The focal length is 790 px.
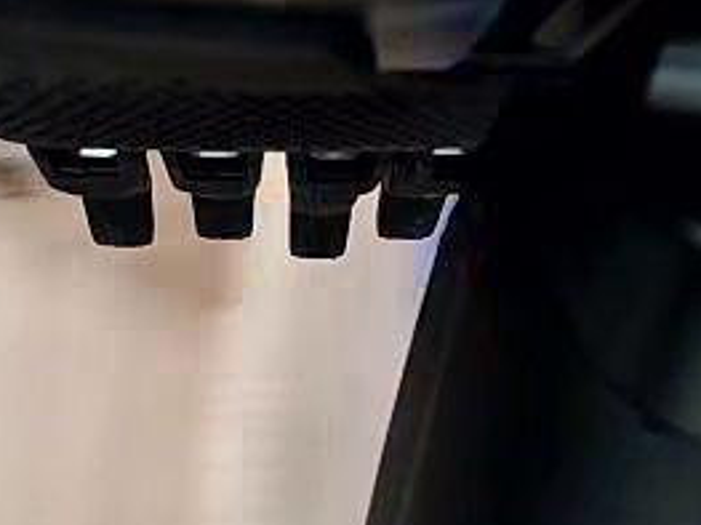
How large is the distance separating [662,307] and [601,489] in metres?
0.012

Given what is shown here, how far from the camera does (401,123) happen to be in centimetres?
7.2

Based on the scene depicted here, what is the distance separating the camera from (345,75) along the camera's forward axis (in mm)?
62

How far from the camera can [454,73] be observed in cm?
6.0

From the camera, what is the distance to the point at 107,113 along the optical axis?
74 millimetres

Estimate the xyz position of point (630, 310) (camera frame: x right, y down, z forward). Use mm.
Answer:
(16, 3, 46)

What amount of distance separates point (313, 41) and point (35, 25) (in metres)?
0.019

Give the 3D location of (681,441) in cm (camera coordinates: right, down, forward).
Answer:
(1.9, 1.0, 4.6)

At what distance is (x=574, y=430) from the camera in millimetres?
48

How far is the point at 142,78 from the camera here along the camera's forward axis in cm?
6.3

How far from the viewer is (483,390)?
0.175 ft

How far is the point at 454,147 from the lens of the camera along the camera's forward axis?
80mm

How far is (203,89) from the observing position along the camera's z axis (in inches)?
2.59

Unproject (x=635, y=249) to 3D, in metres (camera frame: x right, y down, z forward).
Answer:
(0.015, -0.001, 0.046)
